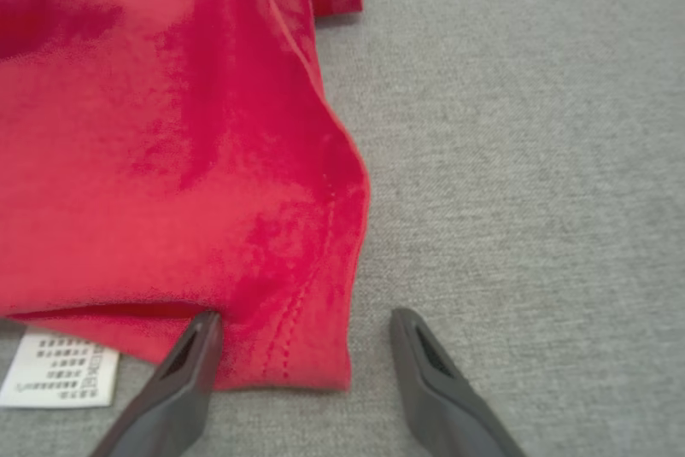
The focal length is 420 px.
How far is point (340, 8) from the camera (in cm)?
16.7
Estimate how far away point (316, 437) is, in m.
0.090
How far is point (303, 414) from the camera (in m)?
0.092
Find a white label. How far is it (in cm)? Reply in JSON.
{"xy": [58, 368], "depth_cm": 10.1}
